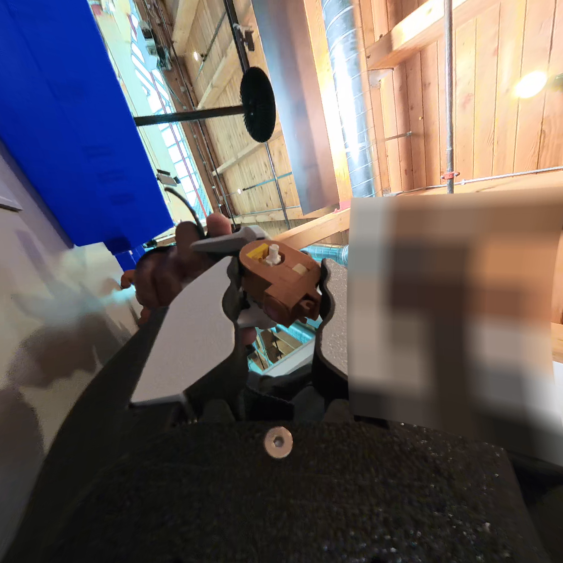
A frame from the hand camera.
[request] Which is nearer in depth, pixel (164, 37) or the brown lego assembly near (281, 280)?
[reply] Should be the brown lego assembly near (281, 280).
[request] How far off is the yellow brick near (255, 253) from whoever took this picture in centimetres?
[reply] Maybe 12.9 cm.
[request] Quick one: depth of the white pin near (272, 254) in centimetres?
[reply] I'd say 12.5 cm.
